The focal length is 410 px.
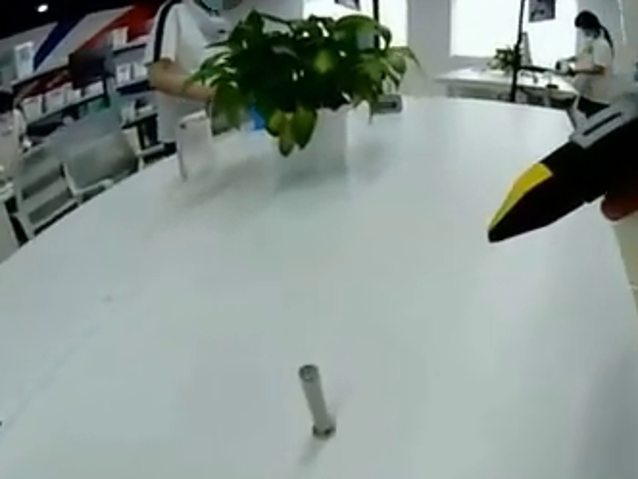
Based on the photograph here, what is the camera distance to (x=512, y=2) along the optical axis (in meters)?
4.112

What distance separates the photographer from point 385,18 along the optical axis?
4975 millimetres

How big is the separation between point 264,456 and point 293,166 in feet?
1.991

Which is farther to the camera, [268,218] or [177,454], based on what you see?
[268,218]

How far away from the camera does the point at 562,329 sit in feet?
0.994

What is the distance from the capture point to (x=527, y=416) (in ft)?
0.758

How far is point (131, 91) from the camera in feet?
15.489

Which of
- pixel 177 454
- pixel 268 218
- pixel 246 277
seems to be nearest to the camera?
pixel 177 454

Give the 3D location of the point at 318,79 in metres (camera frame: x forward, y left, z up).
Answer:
(0.648, 0.015, 0.267)

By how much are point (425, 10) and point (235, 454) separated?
565.1cm

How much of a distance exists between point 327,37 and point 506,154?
0.459 m

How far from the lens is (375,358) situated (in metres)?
0.311

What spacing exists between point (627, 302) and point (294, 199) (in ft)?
1.665

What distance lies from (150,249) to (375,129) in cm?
73.5

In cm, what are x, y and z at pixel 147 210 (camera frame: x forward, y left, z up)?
(77.6, 35.0, 7.3)

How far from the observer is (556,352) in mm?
280

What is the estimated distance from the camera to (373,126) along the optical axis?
1175 mm

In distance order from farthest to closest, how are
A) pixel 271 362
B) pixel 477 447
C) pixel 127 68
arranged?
1. pixel 127 68
2. pixel 271 362
3. pixel 477 447

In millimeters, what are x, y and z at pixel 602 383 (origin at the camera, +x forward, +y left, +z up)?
(240, -214, -104)

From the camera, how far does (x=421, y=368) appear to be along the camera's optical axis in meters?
0.293

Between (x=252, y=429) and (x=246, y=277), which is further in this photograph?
(x=246, y=277)

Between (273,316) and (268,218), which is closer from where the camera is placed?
(273,316)

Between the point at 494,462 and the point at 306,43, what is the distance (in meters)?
0.646
